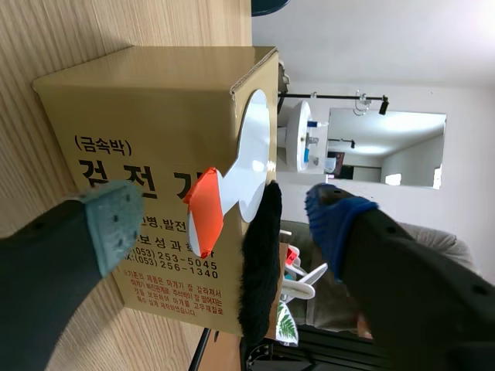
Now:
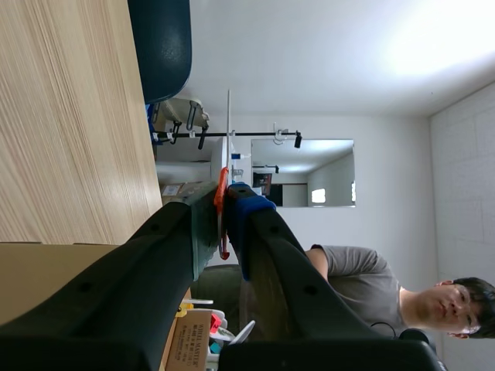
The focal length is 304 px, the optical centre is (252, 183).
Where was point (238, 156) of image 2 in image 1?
[315, 124]
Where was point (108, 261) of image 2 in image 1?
on the gripper
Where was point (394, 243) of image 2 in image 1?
[481, 234]
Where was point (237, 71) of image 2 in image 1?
[325, 30]
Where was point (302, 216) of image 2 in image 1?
[376, 193]
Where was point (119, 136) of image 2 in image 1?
[233, 29]
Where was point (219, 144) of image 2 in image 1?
[296, 110]
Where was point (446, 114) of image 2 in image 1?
out of view
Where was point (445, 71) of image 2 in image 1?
out of view
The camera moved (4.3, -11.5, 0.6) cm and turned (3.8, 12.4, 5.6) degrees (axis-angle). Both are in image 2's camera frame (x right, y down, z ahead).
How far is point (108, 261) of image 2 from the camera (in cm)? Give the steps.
Same point in image 1: it moves with the camera, so can't triangulate
Depth by eye ≈ 7.1 cm
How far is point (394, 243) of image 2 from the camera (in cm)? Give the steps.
Same point in image 1: (481, 234)
Lens distortion: too large to triangulate
Depth by eye ≈ 258.3 cm
